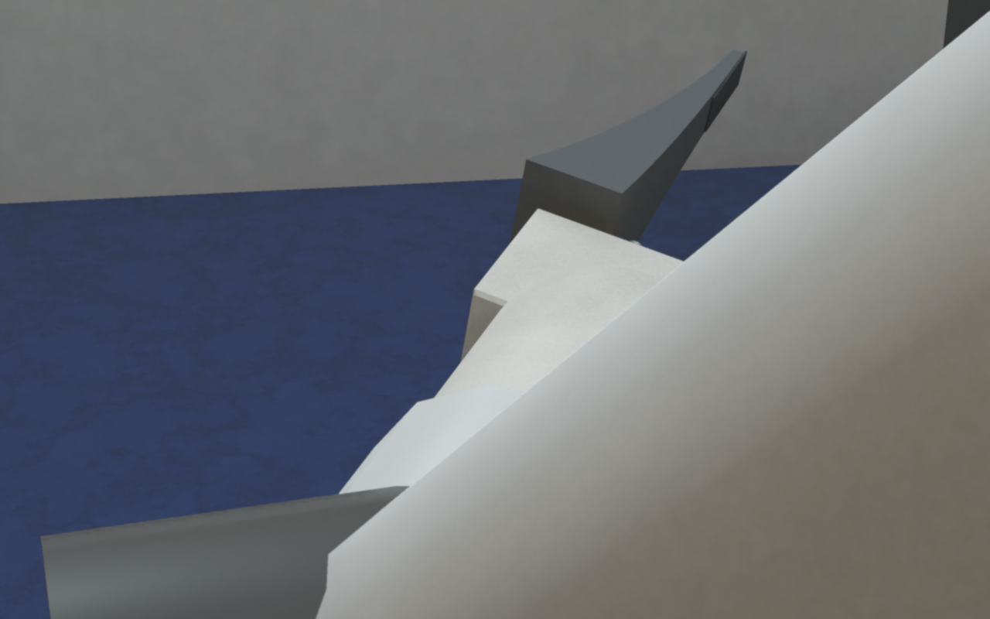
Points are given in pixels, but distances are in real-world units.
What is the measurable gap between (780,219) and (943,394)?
38 mm

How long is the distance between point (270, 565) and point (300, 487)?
198.2cm

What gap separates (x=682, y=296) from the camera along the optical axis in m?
0.243

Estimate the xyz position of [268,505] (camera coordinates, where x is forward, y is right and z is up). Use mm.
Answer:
(338, -42, -36)

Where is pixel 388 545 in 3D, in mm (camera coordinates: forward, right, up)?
(285, -17, -37)

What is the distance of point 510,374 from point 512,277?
0.218 ft

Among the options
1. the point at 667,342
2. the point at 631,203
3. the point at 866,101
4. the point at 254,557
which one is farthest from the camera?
the point at 866,101

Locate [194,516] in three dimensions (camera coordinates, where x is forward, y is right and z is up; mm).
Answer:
(334, -55, -38)

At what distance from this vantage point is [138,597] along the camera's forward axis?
0.295 m

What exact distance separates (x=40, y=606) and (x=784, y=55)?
5.734 feet

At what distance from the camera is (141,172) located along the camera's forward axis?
123.59 inches

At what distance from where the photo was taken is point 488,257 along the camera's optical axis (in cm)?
292.4

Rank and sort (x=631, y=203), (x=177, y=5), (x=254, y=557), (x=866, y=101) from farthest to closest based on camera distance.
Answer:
1. (x=866, y=101)
2. (x=177, y=5)
3. (x=631, y=203)
4. (x=254, y=557)

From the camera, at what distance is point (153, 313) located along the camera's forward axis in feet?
8.944

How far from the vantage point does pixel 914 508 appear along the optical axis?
207 mm

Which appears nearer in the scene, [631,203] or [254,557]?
[254,557]

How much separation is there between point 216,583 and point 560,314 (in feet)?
0.408

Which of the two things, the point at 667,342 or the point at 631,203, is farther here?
the point at 631,203

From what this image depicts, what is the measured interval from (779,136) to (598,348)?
3085 millimetres

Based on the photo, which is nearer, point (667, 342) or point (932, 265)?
point (932, 265)

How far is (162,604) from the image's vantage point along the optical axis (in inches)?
11.56

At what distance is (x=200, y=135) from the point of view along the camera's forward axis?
312.6 centimetres

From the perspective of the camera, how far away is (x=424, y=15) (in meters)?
3.096
